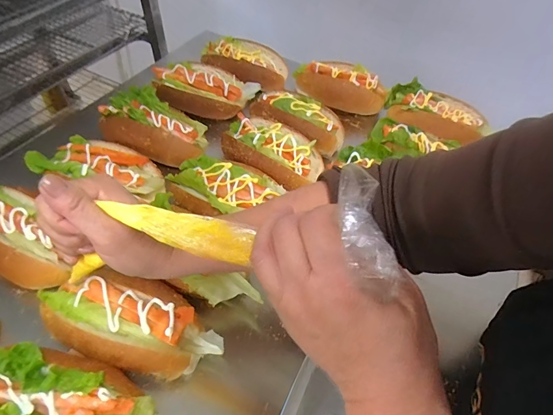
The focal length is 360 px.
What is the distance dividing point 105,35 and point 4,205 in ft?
1.952

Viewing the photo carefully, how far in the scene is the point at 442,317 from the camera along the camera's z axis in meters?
0.504

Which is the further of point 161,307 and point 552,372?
point 161,307

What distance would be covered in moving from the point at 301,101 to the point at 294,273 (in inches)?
16.73

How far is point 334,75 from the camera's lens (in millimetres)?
634

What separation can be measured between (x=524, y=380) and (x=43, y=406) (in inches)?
13.75

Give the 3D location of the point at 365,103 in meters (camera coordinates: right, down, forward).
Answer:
(0.161, -0.188, 0.655)

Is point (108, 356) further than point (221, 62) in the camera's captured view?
No

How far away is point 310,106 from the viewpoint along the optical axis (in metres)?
0.566

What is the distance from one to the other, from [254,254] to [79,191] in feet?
0.456

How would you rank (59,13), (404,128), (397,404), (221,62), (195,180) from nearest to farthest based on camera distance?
(397,404), (195,180), (404,128), (221,62), (59,13)

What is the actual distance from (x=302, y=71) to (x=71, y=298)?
514mm

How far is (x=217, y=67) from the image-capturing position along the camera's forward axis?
64.0 cm

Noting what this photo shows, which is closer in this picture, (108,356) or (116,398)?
(116,398)

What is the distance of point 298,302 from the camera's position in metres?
0.194

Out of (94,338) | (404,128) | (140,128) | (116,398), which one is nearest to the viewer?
(116,398)

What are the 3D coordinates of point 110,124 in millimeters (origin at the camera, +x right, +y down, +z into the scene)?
(-237, -118, 517)

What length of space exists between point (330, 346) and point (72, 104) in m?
1.310

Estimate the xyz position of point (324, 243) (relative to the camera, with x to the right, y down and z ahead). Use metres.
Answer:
(0.025, 0.019, 0.189)

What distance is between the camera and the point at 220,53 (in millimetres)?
660

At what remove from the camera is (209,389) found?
1.900 ft

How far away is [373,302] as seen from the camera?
178 millimetres

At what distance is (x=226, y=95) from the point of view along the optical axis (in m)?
0.596
